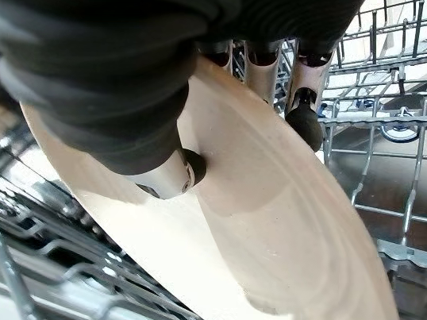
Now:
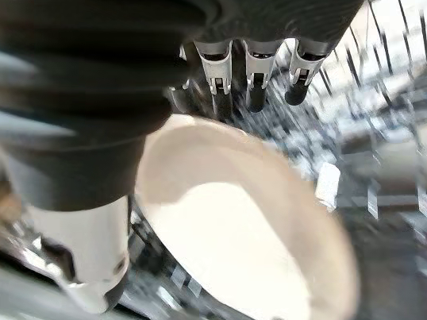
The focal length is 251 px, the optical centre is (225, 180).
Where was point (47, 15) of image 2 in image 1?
on the gripper
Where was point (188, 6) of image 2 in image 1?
on the gripper
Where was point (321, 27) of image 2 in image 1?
on the gripper
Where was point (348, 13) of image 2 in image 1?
on the gripper
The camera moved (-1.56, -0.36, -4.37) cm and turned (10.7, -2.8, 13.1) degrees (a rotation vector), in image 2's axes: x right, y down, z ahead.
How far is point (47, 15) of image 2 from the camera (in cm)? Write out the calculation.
Same point in image 1: it moves with the camera, so can't triangulate
Depth by eye ≈ 4.2 cm
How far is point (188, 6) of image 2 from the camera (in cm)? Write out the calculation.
Same point in image 1: it moves with the camera, so can't triangulate
Depth by eye ≈ 5.5 cm
